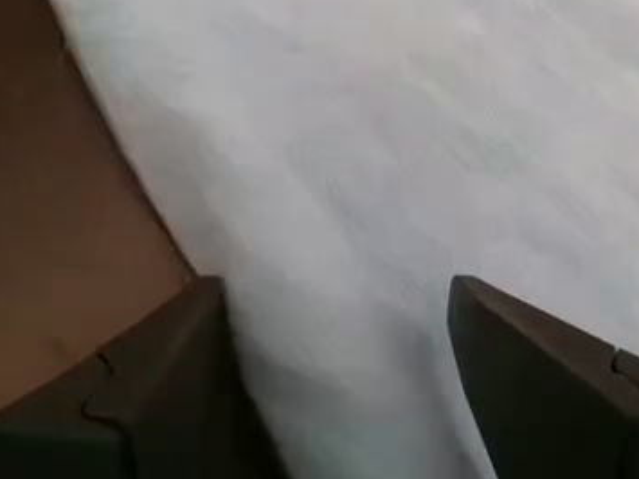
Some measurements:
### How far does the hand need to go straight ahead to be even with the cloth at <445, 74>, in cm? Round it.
Roughly 5 centimeters

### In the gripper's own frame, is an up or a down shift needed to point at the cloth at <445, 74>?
Up

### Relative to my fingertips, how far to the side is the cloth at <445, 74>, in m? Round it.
Right 0.03 meters

